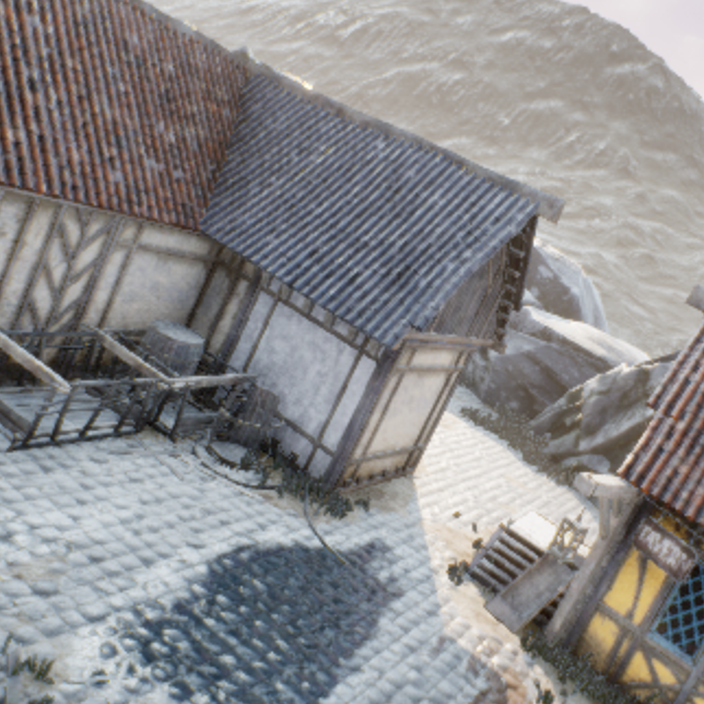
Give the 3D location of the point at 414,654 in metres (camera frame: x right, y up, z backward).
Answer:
(0.84, -3.81, -8.93)

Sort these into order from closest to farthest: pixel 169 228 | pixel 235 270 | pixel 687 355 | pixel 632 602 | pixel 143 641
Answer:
pixel 143 641
pixel 632 602
pixel 687 355
pixel 169 228
pixel 235 270

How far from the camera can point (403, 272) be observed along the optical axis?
11247 mm

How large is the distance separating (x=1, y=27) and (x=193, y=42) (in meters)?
4.26

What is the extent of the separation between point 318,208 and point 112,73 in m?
3.82

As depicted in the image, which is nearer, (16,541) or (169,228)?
(16,541)

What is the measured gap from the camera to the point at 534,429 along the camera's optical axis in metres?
20.5

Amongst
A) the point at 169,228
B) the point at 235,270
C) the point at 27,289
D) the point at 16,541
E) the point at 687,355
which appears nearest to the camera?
the point at 16,541

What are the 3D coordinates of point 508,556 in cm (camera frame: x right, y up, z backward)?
(267, -342, -1157)

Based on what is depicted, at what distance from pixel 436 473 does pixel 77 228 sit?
8.35 meters

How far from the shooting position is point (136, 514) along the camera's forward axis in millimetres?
9492

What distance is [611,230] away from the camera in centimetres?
7026

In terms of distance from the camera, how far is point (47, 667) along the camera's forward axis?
262 inches

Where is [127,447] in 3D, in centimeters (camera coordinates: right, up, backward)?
(-317, -137, -1099)

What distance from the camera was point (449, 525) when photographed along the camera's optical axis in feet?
42.2

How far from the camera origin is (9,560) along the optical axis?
7.91 m

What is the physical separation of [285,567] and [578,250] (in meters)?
56.0

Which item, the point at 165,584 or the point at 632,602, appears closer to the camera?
the point at 165,584

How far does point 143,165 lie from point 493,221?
5.72m

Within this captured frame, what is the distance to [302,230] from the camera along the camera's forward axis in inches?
480

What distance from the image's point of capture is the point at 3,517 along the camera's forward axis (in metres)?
8.51

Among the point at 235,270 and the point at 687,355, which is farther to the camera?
the point at 235,270

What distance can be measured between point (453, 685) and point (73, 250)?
8113mm
